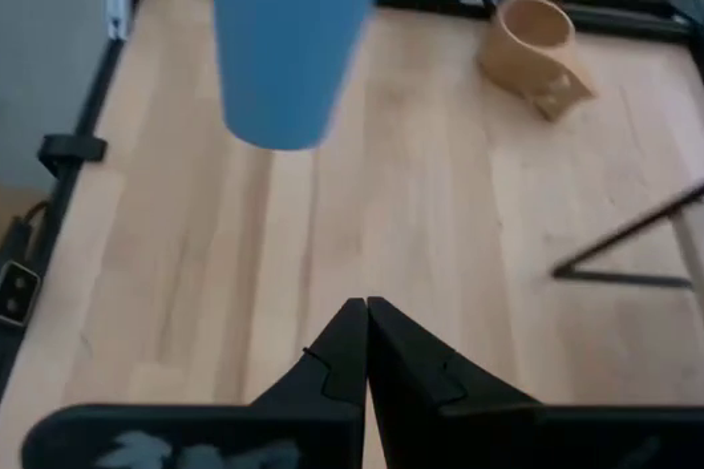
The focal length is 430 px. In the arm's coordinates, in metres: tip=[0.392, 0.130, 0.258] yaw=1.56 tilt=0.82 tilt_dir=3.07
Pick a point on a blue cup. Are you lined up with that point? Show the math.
Blue cup: at (271, 75)
Where the gripper would land, going straight down: (315, 408)
Gap right in the image ~ -0.031 m
Gap up in the image ~ 0.120 m
Image right, in the arm's axes = (cos(yaw), sin(yaw)) = (cos(1.56), sin(1.56)) = (0.011, 1.000)
Image up, in the arm's axes = (-sin(yaw), cos(yaw)) = (-1.000, 0.011)
Move = gap right * image right + gap up * image up = -0.031 * (0.011, 1.000) + 0.120 * (-1.000, 0.011) = (-0.120, -0.030) m
New position = tip + move = (0.392, 0.130) + (-0.120, -0.030) = (0.272, 0.100) m
Distance to move = sqrt((-0.120)**2 + (-0.030)**2) = 0.124 m
Lined up (within 0.02 m)? 0.124 >= 0.02, so no
